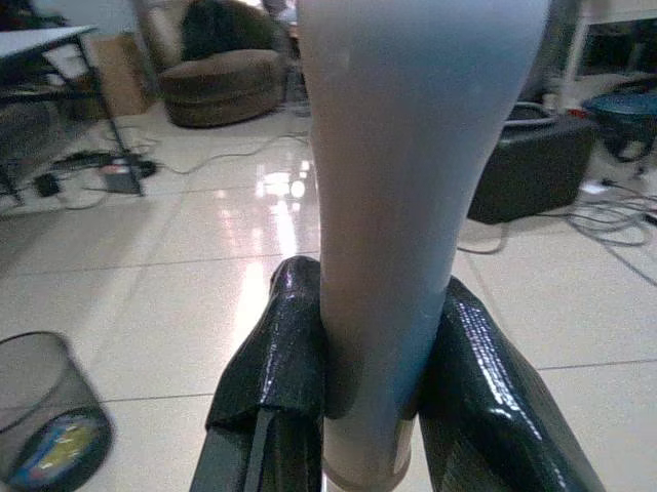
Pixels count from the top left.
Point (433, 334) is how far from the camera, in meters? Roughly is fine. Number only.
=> 0.07
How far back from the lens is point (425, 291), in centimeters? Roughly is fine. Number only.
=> 6
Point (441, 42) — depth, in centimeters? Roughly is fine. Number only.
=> 6
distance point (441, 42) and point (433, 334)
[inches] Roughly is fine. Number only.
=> 2
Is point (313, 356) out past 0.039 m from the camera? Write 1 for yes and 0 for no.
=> 1
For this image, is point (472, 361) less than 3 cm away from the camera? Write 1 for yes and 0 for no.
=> 0
